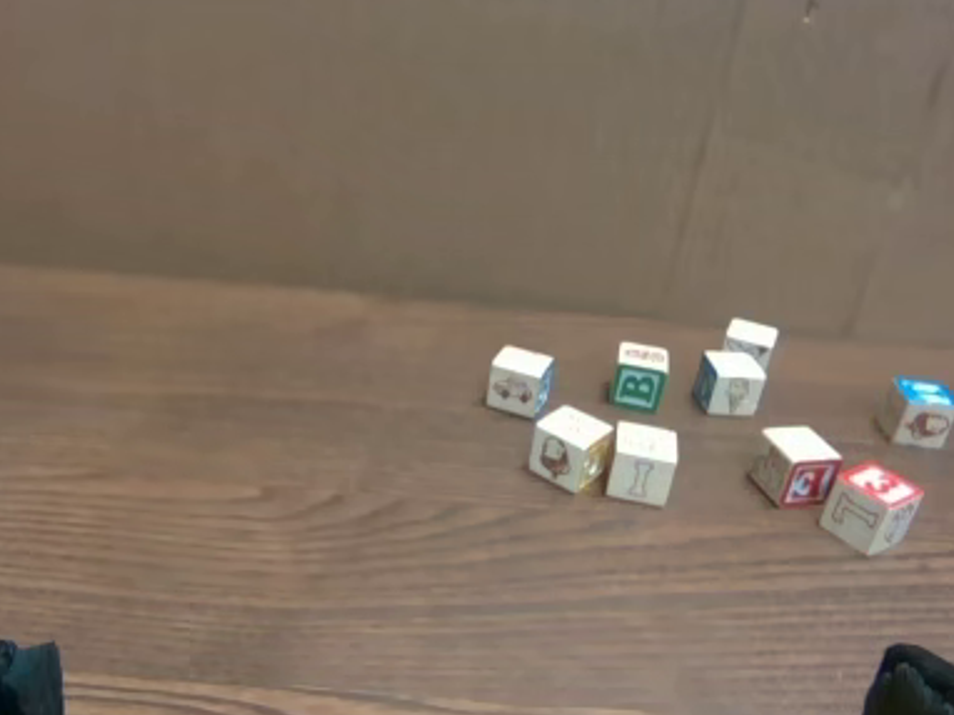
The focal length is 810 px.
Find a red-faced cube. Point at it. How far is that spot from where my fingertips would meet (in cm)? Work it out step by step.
Where the fingertips would meet: at (425, 690), depth ≈ 9.5 cm
Red-faced cube: at (870, 508), depth ≈ 38.9 cm
Ahead = object depth - fingertip depth = 38.9 - 9.5 = 29.4 cm
Right of the fingertips ≈ 21.2 cm
Down from the fingertips ≈ 1.7 cm
Straight-line distance = sqrt(ahead^2 + right^2 + down^2) = sqrt(29.4^2 + 21.2^2 + 1.7^2) = 36.3 cm
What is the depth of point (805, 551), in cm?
39.4
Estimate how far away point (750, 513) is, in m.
0.416
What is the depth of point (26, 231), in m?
0.599
